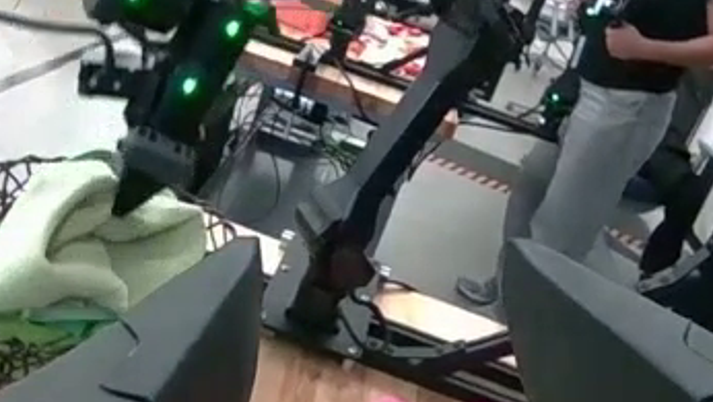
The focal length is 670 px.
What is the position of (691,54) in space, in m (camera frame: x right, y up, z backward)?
(0.880, 0.387, -1.761)

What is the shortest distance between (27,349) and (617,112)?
1666 millimetres

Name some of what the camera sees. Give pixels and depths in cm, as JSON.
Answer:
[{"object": "person", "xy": [656, 25], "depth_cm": 177.4}]

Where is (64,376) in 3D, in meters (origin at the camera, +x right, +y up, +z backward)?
(-0.027, -0.016, -0.062)

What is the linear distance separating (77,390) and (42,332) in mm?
530

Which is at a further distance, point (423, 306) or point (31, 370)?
point (423, 306)

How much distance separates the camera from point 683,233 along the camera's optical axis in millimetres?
3141

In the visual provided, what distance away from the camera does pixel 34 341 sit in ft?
1.726

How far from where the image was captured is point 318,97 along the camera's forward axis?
1743 mm

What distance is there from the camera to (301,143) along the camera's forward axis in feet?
9.132

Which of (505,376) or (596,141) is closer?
(505,376)

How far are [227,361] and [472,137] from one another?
3.921 meters

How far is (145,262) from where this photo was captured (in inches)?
24.03

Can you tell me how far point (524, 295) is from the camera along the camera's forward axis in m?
0.098

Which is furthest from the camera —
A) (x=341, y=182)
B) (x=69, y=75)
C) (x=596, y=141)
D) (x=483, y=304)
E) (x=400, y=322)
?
(x=69, y=75)

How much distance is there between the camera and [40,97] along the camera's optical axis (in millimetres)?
3047

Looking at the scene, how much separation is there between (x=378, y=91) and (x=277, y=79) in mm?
272

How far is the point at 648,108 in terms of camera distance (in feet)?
6.025
